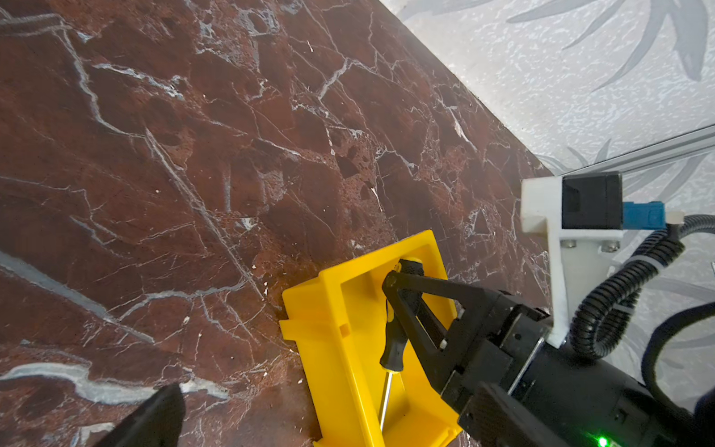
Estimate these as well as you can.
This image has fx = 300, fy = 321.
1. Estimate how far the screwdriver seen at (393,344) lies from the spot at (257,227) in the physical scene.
13.8 cm
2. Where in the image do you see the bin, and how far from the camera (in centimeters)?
(346,383), 18.9 cm
